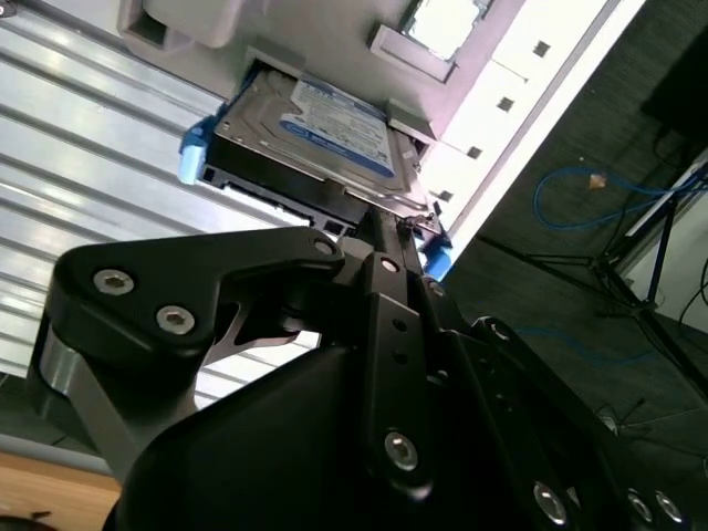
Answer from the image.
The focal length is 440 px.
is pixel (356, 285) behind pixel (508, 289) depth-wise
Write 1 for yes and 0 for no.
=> 0
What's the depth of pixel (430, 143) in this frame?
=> 10.9 in
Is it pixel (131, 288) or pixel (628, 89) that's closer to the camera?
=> Pixel (131, 288)
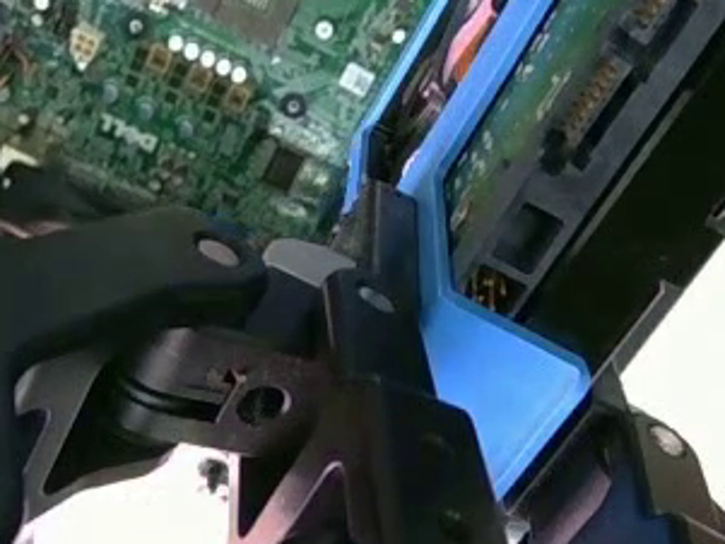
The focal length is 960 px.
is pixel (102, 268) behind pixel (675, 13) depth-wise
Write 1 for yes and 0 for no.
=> 0
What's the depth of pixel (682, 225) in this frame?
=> 5.1 in
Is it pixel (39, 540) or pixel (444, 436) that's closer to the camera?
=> Pixel (444, 436)
